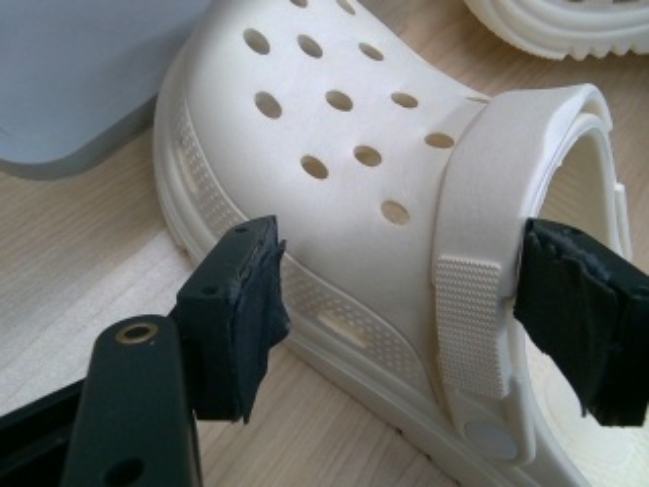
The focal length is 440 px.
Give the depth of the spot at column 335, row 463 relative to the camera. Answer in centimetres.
Roughly 16.2 cm.

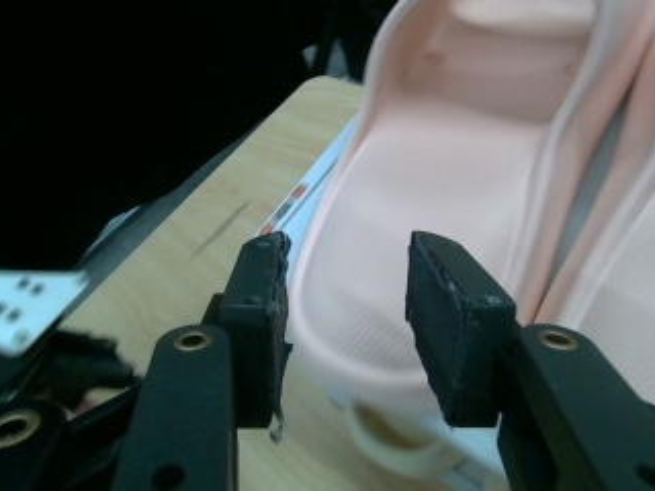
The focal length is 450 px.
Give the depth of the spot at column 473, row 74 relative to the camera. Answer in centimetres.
Roughly 22.3 cm.

